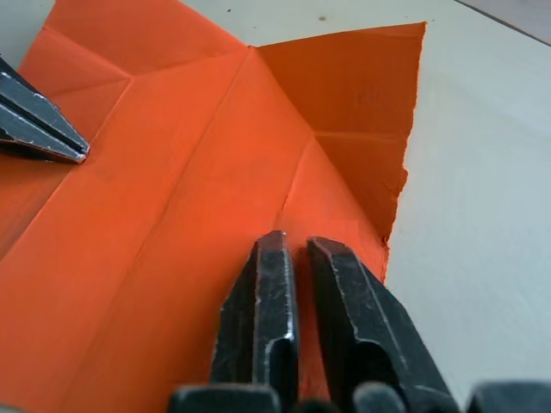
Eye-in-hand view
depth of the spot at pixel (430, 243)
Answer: Roughly 11.4 centimetres
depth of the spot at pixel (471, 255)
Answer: Roughly 11.2 centimetres
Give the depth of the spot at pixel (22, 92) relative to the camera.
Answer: Roughly 10.6 centimetres
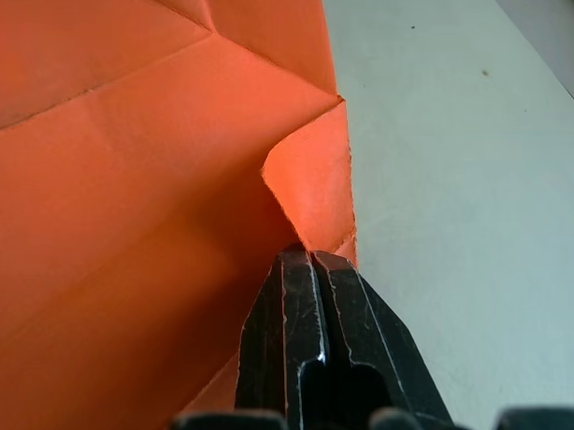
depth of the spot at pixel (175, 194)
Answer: Roughly 10.8 centimetres
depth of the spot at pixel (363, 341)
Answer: Roughly 6.3 centimetres
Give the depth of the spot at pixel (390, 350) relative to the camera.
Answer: Roughly 6.2 centimetres
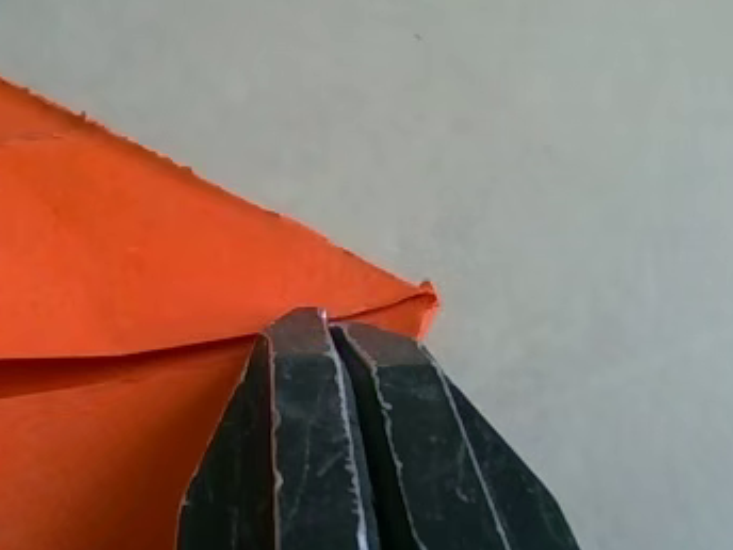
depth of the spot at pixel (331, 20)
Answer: Roughly 14.0 centimetres
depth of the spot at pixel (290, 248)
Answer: Roughly 11.5 centimetres
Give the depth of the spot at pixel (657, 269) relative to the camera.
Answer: Roughly 12.7 centimetres
